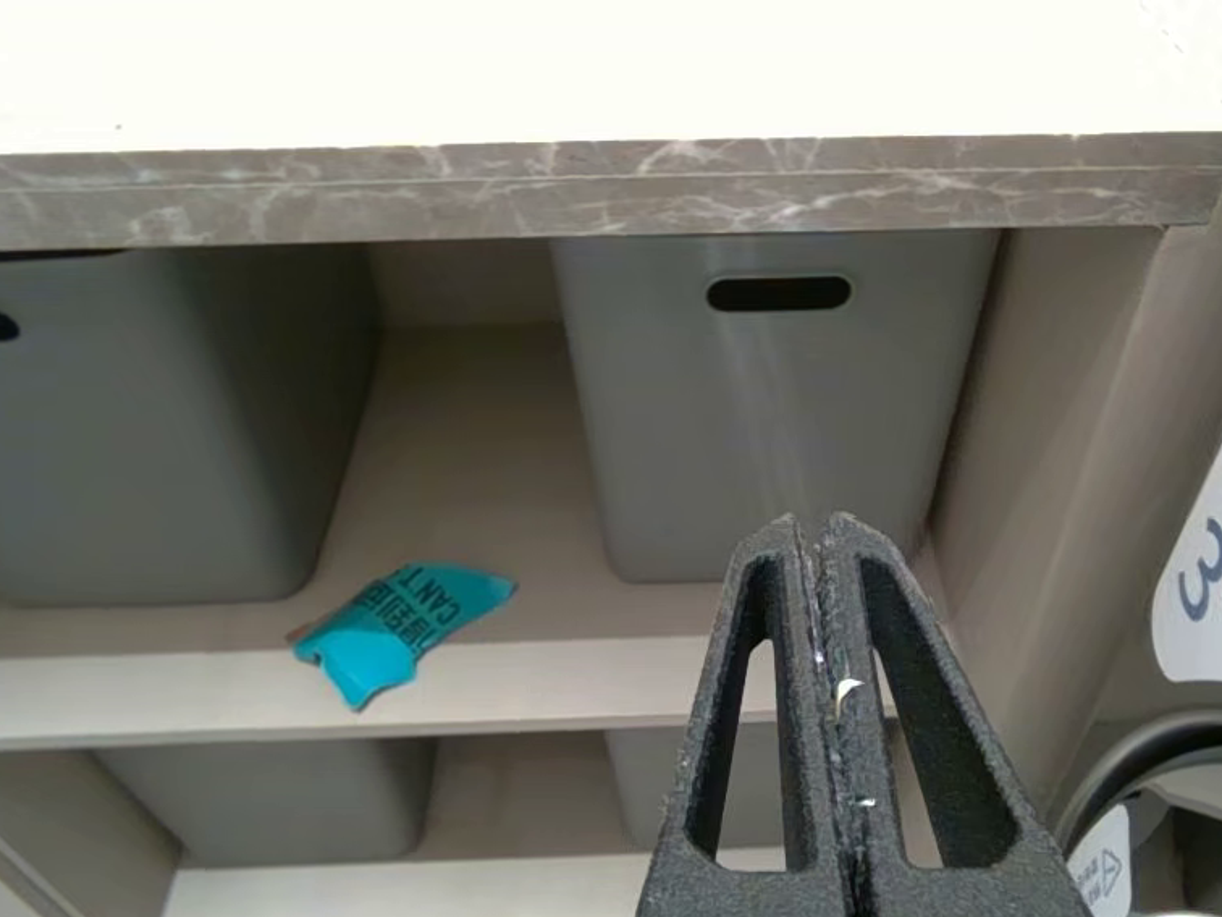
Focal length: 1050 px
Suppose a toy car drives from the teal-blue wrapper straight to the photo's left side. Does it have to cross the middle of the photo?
no
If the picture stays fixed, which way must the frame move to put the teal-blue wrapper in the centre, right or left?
left
